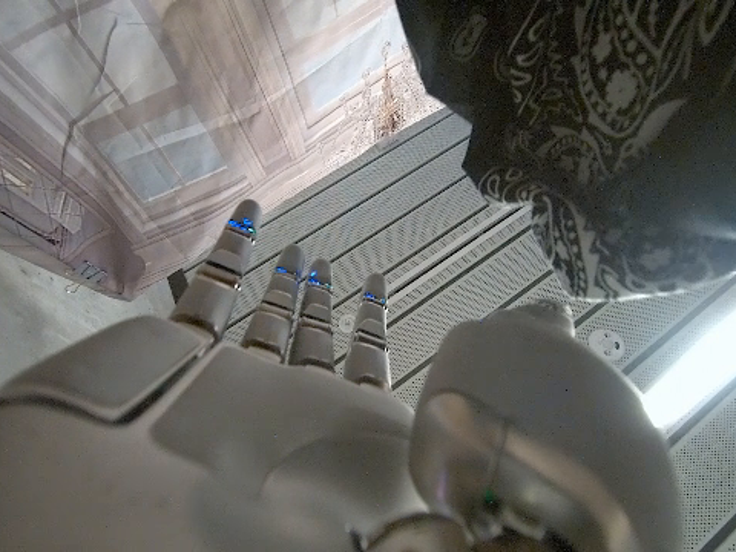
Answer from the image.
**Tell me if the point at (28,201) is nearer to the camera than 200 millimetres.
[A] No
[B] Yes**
[A]

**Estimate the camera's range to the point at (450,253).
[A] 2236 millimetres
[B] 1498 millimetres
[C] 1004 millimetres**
[B]

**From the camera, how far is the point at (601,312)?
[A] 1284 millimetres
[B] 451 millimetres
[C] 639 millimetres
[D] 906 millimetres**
[A]

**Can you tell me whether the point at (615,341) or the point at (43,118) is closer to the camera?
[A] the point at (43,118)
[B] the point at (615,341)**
[A]

